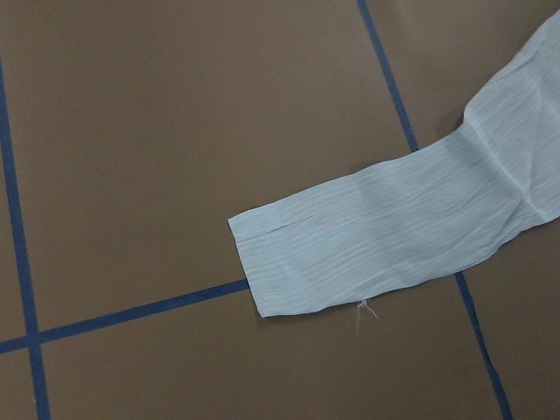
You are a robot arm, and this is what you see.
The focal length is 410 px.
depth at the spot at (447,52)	48 centimetres
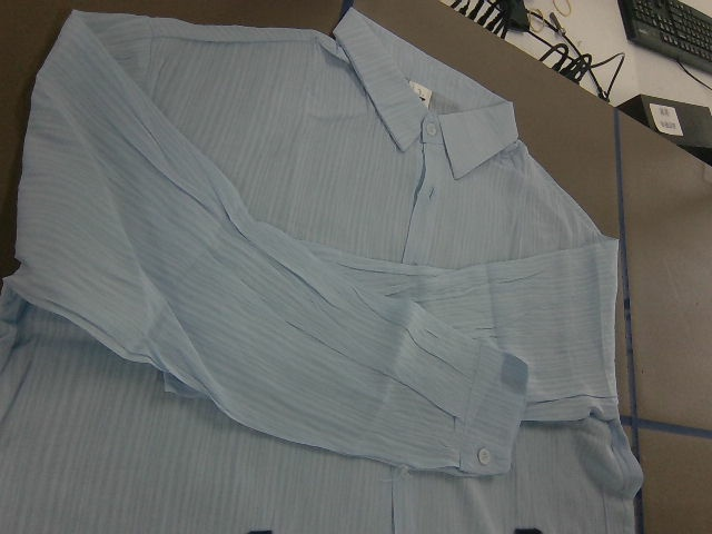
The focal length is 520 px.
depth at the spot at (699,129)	88 centimetres
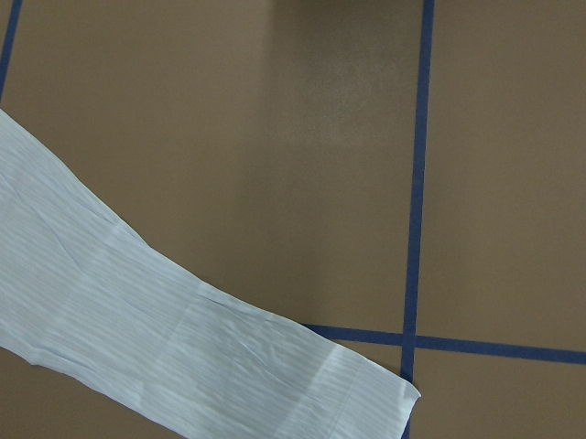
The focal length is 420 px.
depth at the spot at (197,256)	37 centimetres
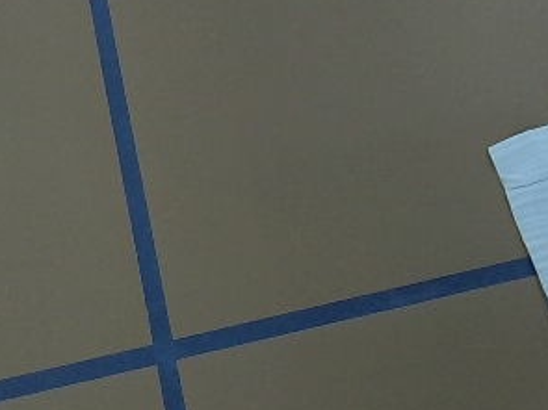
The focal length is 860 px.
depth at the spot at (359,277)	45 centimetres
